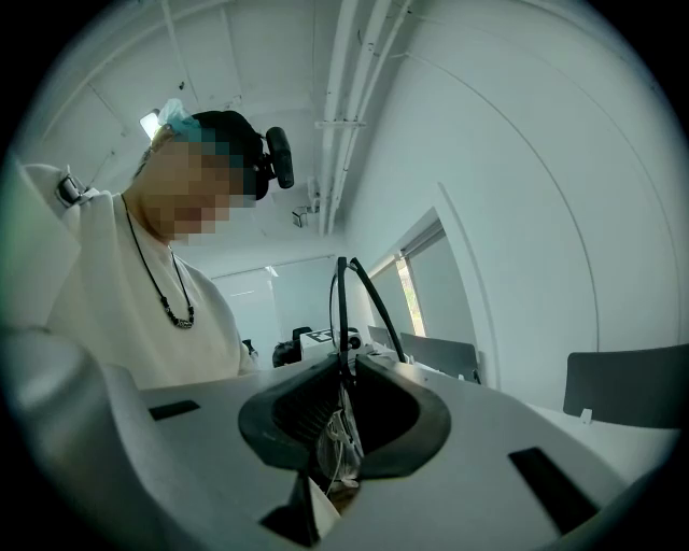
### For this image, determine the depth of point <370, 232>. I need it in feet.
6.0

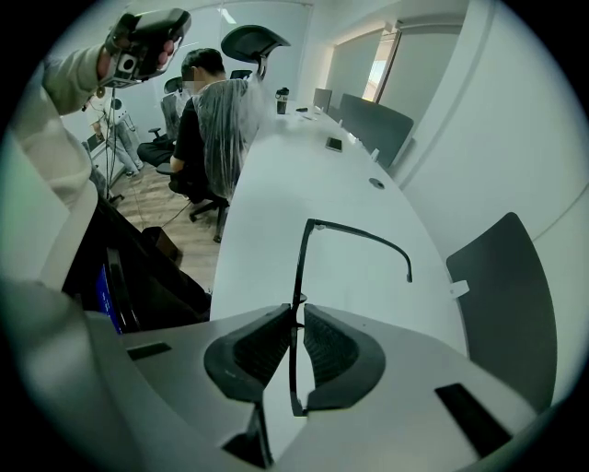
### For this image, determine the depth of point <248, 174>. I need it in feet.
1.3

